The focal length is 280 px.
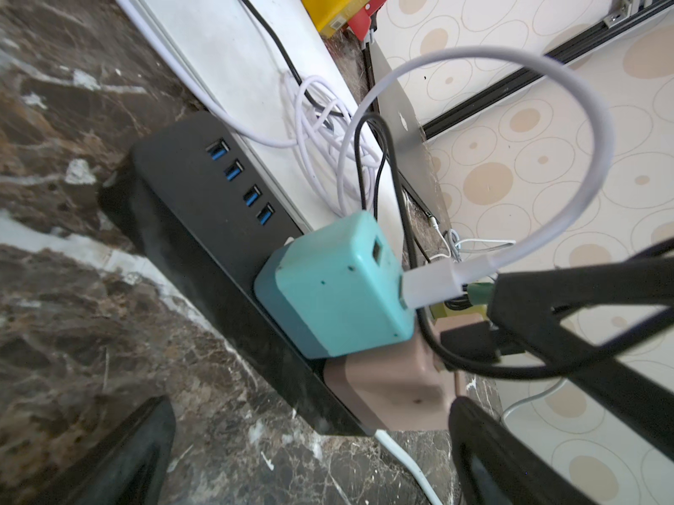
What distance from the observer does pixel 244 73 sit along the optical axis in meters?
0.17

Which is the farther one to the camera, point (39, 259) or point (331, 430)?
point (331, 430)

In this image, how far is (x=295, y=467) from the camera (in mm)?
134

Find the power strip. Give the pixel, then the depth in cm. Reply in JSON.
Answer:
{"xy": [187, 209], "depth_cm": 9.2}

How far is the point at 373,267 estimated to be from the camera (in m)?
0.09

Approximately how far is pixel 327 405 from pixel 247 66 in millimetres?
187

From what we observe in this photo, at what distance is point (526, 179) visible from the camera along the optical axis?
2.287ft

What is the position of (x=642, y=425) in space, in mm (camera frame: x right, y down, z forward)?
(73, 39, 77)

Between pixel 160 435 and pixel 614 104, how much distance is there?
2.927 feet

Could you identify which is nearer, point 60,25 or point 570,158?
point 60,25

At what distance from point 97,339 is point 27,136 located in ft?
0.22

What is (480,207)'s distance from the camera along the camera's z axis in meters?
0.74

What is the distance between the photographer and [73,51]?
0.10 metres

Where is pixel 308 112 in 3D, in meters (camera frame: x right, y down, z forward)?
(-0.023, -0.101, 0.217)

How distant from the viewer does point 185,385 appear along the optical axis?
4.03 inches

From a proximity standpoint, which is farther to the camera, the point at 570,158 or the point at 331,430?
the point at 570,158

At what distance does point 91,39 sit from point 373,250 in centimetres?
14.2

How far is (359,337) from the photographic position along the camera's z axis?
0.10 metres
